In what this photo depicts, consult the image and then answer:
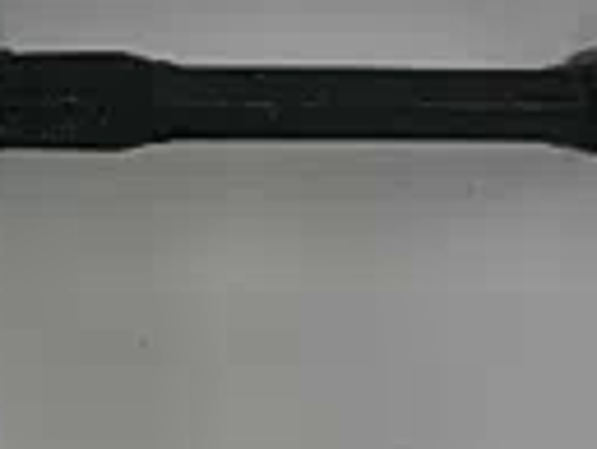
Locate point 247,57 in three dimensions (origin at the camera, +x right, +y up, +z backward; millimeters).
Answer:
(-10, 32, -191)

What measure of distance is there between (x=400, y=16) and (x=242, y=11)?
0.030 metres

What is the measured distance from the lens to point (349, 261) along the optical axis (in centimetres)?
20.1

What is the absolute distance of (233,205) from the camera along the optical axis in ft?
0.645

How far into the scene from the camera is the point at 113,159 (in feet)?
0.630

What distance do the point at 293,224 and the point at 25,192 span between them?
5.2 centimetres

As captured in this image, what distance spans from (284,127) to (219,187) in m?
0.033

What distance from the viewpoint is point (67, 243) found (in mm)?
195

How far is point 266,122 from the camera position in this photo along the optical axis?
16.6 cm

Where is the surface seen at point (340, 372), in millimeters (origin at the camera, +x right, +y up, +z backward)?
(8, -29, -206)

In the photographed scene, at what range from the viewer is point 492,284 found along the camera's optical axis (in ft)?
0.674

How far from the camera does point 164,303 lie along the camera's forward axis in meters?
0.199

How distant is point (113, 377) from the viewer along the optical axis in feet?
0.660

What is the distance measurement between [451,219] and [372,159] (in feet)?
0.065

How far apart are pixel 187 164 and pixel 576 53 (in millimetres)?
77

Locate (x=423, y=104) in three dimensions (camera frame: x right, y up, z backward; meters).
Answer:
(0.020, 0.020, -0.165)

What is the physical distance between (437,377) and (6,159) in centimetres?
9.6

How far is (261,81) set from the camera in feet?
0.543
